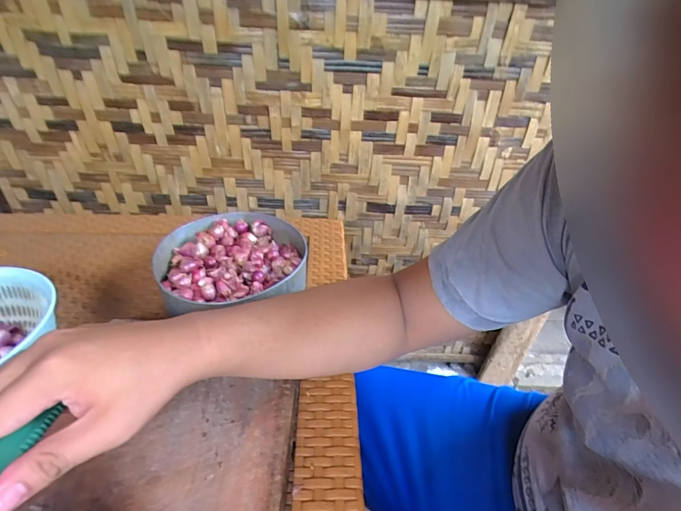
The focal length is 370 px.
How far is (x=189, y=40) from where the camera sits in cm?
61.9

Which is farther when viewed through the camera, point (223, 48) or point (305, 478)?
point (223, 48)

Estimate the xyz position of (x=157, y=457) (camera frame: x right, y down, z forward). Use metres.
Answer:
(-0.157, 0.173, 0.314)

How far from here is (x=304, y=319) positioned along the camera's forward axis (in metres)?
0.34

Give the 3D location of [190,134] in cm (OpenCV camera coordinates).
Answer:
(-29.3, -23.7, 71.7)

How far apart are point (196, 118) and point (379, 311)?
1.791ft

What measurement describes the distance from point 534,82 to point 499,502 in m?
0.67

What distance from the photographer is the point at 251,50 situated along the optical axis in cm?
64.1

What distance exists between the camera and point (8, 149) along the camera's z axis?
0.75 metres

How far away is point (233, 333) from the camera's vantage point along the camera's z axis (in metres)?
0.30

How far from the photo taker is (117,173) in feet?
2.55

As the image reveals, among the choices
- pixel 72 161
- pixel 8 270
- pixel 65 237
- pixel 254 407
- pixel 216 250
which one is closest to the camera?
pixel 254 407

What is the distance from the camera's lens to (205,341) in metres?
0.28

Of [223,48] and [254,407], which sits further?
[223,48]

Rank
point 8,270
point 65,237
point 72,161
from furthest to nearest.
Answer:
point 72,161, point 65,237, point 8,270

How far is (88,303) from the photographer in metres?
0.49

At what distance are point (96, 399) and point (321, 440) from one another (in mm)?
198

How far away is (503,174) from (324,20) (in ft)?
1.50

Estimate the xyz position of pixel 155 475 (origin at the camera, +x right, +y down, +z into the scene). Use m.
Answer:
(-0.152, 0.181, 0.301)

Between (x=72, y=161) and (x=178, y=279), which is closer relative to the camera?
(x=178, y=279)

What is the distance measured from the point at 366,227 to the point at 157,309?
1.575 feet

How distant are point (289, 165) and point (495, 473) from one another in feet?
2.02

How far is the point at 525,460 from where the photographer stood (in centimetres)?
37.4
